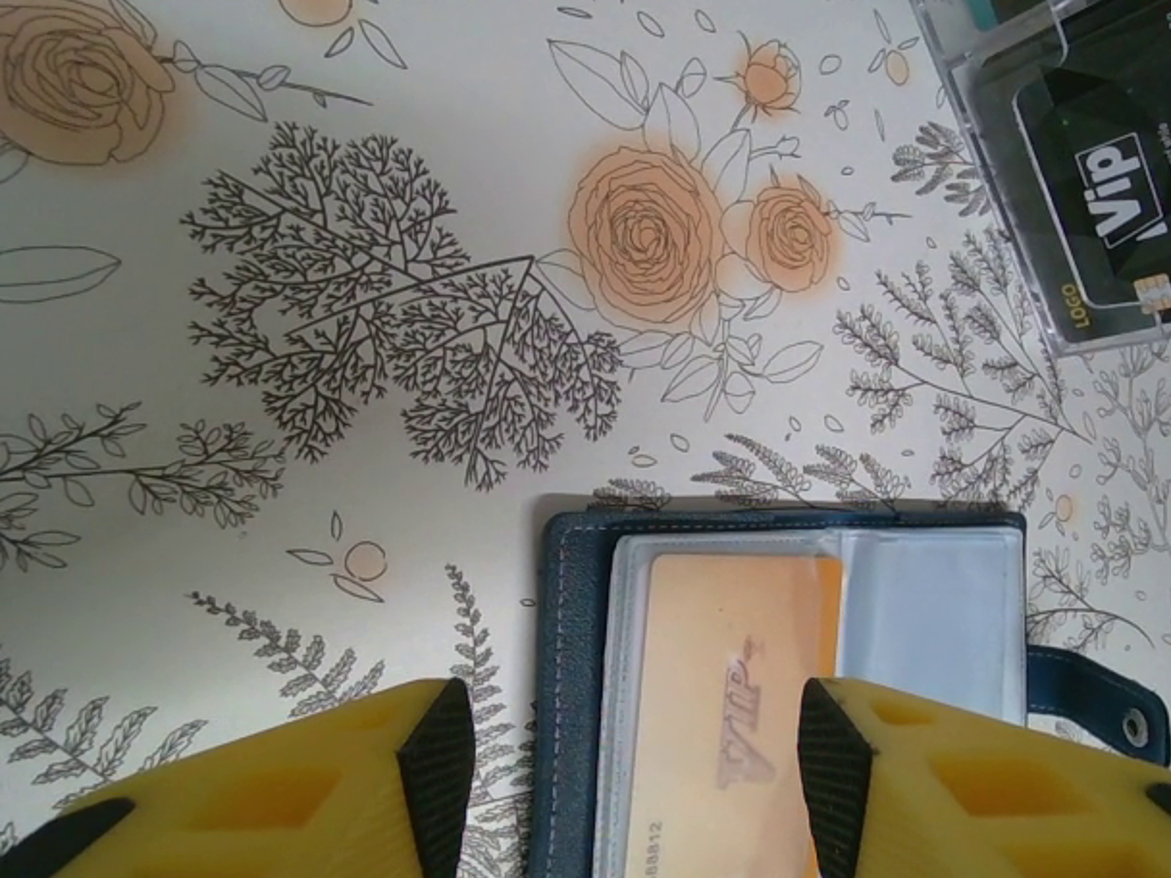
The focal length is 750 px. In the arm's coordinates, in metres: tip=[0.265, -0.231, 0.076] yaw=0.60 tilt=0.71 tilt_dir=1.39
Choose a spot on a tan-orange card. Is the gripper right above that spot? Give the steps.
Tan-orange card: pixel (742, 715)
Going straight down, the gripper lands at: (472, 622)
Error right in the image ≈ 0.059 m
Error up in the image ≈ -0.026 m
Image right, in the arm's axes = (cos(yaw), sin(yaw)) = (cos(0.60), sin(0.60)) = (0.825, 0.565)
Image up, in the arm's axes = (-sin(yaw), cos(yaw)) = (-0.565, 0.825)
Move = error right × image right + error up × image up = 0.059 × (0.825, 0.565) + (-0.026) × (-0.565, 0.825) = (0.063, 0.012) m
New position = tip + move = (0.265, -0.231) + (0.063, 0.012) = (0.328, -0.219) m
Distance to move = √(0.063² + 0.012²) = 0.064 m
Lined up (within 0.02 m)? 0.064 ≥ 0.02, so no
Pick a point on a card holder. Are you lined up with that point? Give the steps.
Card holder: pixel (572, 707)
Going straight down, the gripper lands at: (472, 622)
Error right in the image ≈ 0.019 m
Error up in the image ≈ -0.018 m
Image right, in the arm's axes = (cos(yaw), sin(yaw)) = (cos(0.60), sin(0.60)) = (0.825, 0.565)
Image up, in the arm's axes = (-sin(yaw), cos(yaw)) = (-0.565, 0.825)
Move = error right × image right + error up × image up = 0.019 × (0.825, 0.565) + (-0.018) × (-0.565, 0.825) = (0.026, -0.004) m
New position = tip + move = (0.265, -0.231) + (0.026, -0.004) = (0.291, -0.235) m
Distance to move = √(0.026² + (-0.004)²) = 0.026 m
Lined up (within 0.02 m)? 0.026 ≥ 0.02, so no
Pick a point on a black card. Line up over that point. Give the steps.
Black card: pixel (1127, 189)
Going straight down, the gripper lands at: (472, 622)
Error right in the image ≈ 0.177 m
Error up in the image ≈ 0.105 m
Image right, in the arm's axes = (cos(yaw), sin(yaw)) = (cos(0.60), sin(0.60)) = (0.825, 0.565)
Image up, in the arm's axes = (-sin(yaw), cos(yaw)) = (-0.565, 0.825)
Move = error right × image right + error up × image up = 0.177 × (0.825, 0.565) + 0.105 × (-0.565, 0.825) = (0.087, 0.187) m
New position = tip + move = (0.265, -0.231) + (0.087, 0.187) = (0.352, -0.044) m
Distance to move = √(0.087² + 0.187²) = 0.206 m
Lined up before the move (within 0.02 m)? 0.206 ≥ 0.02, so no
